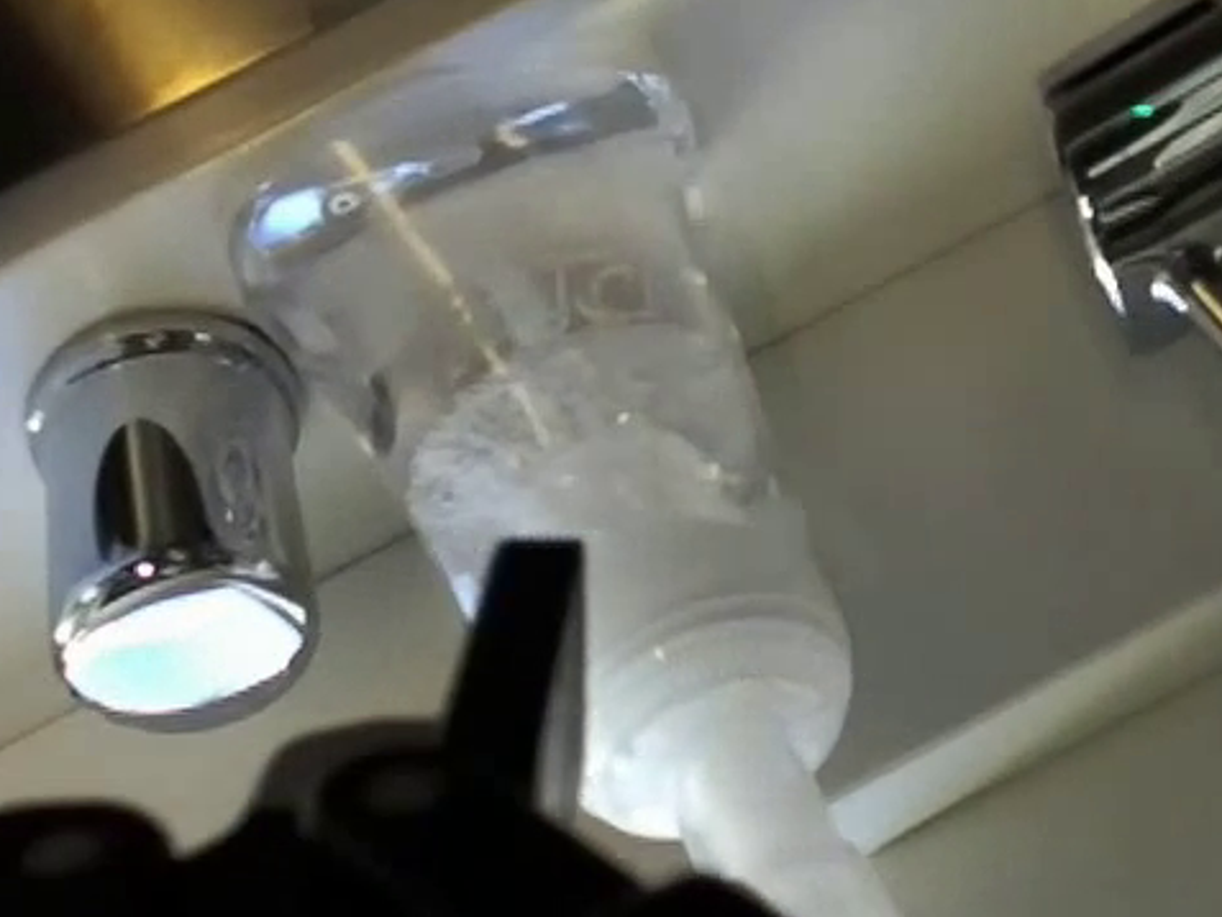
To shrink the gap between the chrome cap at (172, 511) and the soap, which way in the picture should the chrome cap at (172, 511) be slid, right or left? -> right
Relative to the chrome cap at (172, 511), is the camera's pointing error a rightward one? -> yes
